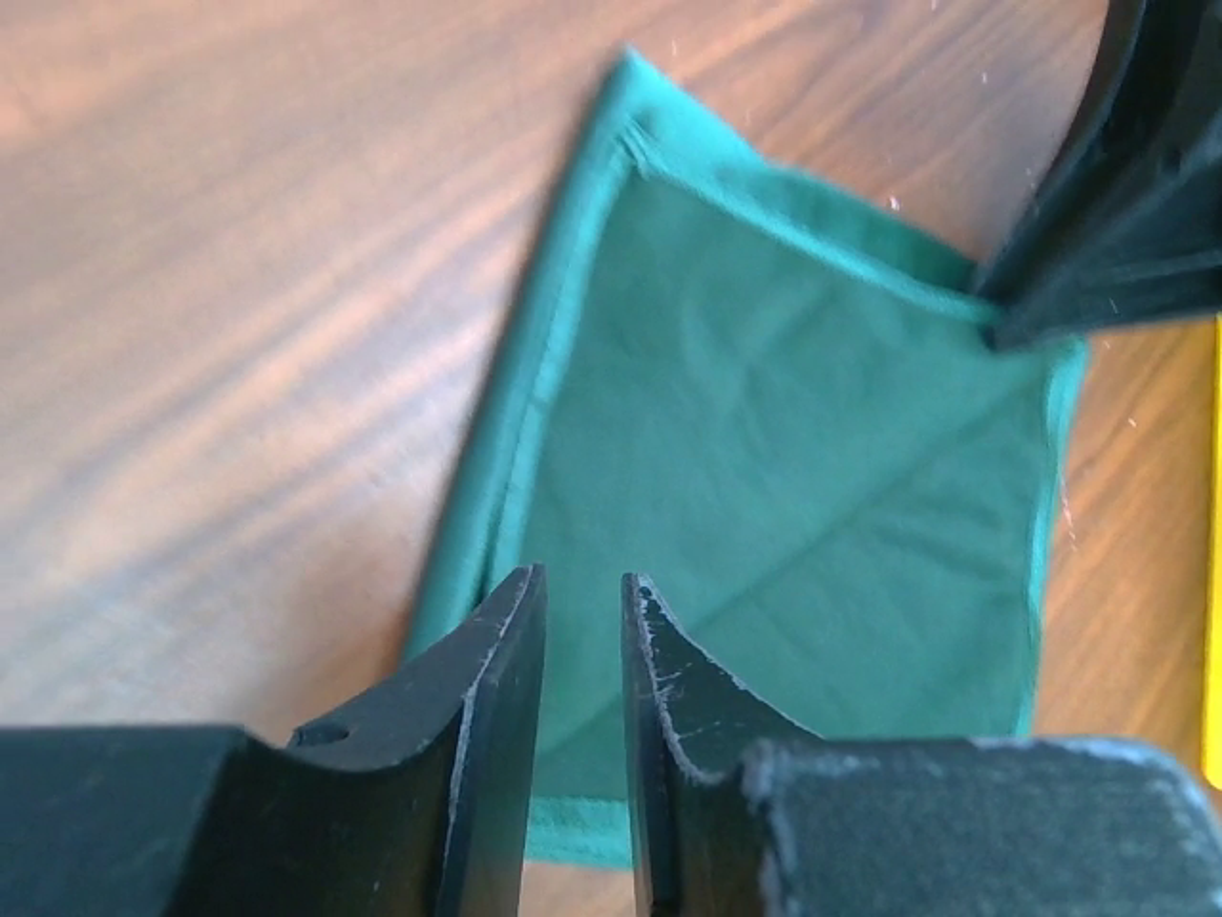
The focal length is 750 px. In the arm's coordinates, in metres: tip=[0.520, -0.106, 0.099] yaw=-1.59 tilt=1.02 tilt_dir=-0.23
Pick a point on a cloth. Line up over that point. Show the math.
Cloth: at (749, 405)
Spot straight below the gripper: (503, 582)
Error right in the image ≈ 0.085 m
Error up in the image ≈ 0.061 m
Image right, in the arm's axes = (cos(yaw), sin(yaw)) = (cos(-1.59), sin(-1.59)) = (-0.019, -1.000)
Image up, in the arm's axes = (-sin(yaw), cos(yaw)) = (1.000, -0.019)
Move = error right × image right + error up × image up = 0.085 × (-0.019, -1.000) + 0.061 × (1.000, -0.019) = (0.059, -0.086) m
Target = tip + move = (0.520, -0.106) + (0.059, -0.086) = (0.579, -0.192) m
Length of the move = √(0.059² + (-0.086)²) = 0.104 m
Already lined up (within 0.02 m)? 0.104 ≥ 0.02, so no
